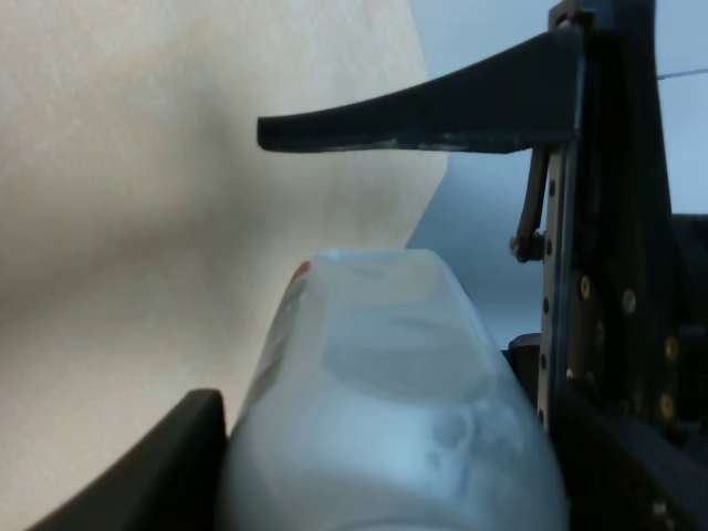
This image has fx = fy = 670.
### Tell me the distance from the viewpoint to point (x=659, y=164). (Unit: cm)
About 12.6 cm.

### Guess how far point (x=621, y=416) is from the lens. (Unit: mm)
About 95 mm.

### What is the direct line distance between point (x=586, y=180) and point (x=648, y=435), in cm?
About 6.5 cm.

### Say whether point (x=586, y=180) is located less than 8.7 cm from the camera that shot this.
No.

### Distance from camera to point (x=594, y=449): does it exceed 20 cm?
No.

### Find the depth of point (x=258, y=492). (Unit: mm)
About 87 mm.

